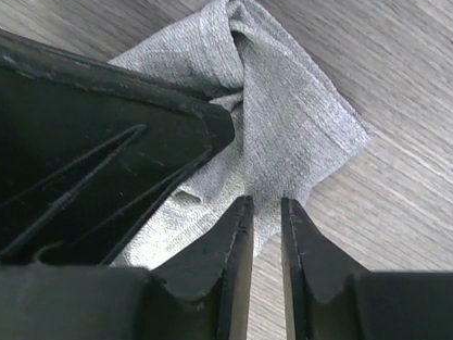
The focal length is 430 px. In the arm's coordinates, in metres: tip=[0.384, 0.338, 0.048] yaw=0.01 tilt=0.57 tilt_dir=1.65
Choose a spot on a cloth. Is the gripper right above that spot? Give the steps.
Cloth: at (229, 52)
Going straight down, the gripper lands at: (266, 197)
Gap right in the image ≈ -0.012 m
Gap up in the image ≈ 0.052 m
Image right, in the arm's axes = (cos(yaw), sin(yaw)) = (cos(0.01), sin(0.01)) = (1.000, 0.010)
Image up, in the arm's axes = (-sin(yaw), cos(yaw)) = (-0.010, 1.000)
Move = gap right * image right + gap up * image up = -0.012 * (1.000, 0.010) + 0.052 * (-0.010, 1.000) = (-0.013, 0.052) m
New position = tip + move = (0.384, 0.338) + (-0.013, 0.052) = (0.371, 0.390) m
Length of the move = sqrt((-0.013)^2 + 0.052^2) = 0.054 m
Lined up (within 0.02 m)? 0.054 >= 0.02, so no
